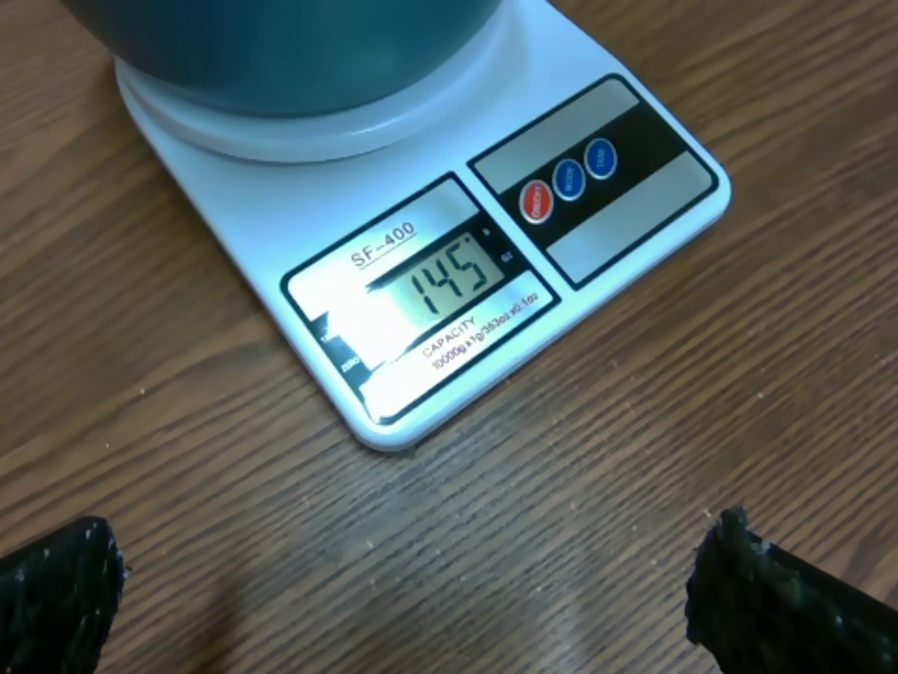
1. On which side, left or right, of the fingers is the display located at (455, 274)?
For the display located at (455, 274), it's right.
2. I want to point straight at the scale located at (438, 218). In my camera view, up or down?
Up in the wrist-cam view.
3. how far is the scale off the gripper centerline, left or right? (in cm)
That's 0.7cm to the right.
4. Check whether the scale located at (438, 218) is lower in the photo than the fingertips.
No.
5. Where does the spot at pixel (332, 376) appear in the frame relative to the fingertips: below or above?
The spot at pixel (332, 376) appears above the fingertips in the frame.
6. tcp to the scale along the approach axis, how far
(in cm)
About 11.8cm along the axis.
